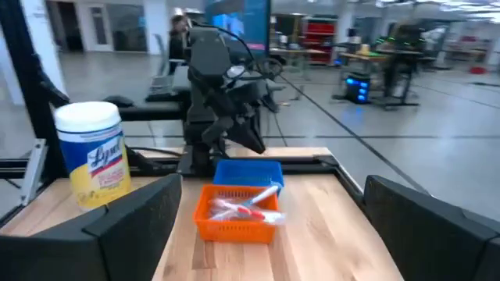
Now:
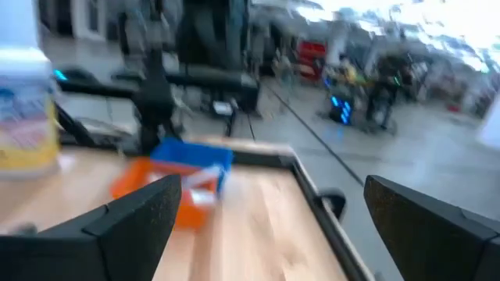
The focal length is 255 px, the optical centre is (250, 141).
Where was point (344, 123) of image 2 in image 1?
[362, 103]
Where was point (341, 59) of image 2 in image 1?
[351, 35]
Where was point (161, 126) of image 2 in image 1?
[212, 149]
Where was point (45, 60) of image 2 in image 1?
[116, 110]
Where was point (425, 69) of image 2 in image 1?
[442, 33]
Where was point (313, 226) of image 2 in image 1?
[368, 227]
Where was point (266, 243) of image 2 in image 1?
[331, 249]
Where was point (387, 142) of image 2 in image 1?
[409, 117]
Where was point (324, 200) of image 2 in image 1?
hidden
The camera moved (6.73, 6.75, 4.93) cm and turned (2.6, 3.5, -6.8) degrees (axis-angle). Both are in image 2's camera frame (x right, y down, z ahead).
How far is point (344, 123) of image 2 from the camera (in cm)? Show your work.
Match in image 1: (362, 103)
Lens distortion: small
Corrected for the turn = (362, 103) rotated by (-2.6, -3.5, 6.8) degrees = (346, 128)
Shift in y = 128 - 123 = 5 px, too small to triangulate
Estimated depth ~ 472.2 cm
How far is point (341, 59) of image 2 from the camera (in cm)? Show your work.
Match in image 1: (351, 35)
Lens distortion: small
Corrected for the turn = (351, 35) rotated by (-2.6, -3.5, 6.8) degrees = (343, 62)
Shift in y = 62 - 59 = 3 px, too small to triangulate
Estimated depth ~ 535.6 cm
